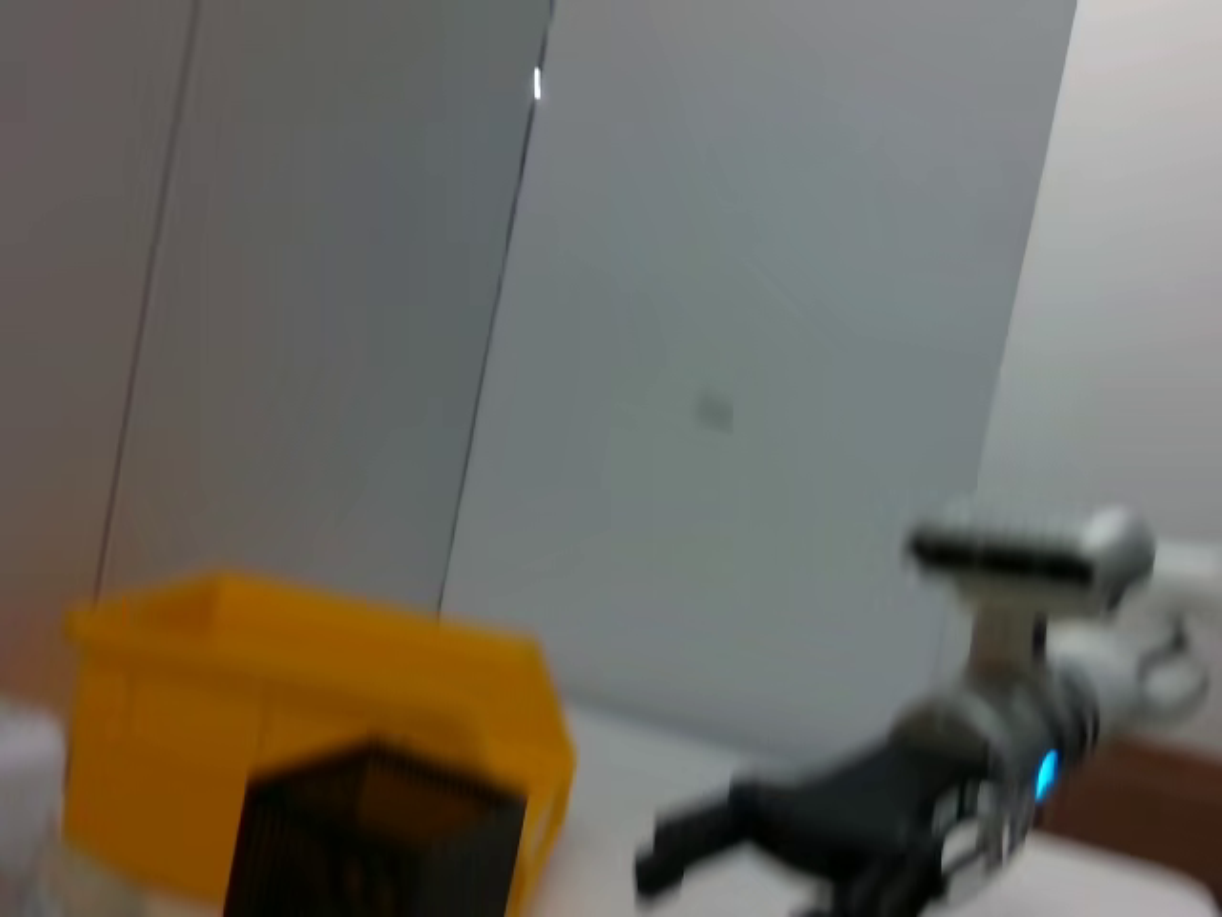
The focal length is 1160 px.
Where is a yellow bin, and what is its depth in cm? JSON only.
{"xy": [218, 679], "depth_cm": 50.2}
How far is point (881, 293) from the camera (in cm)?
89.9
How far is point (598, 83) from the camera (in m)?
0.967
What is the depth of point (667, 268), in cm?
94.5
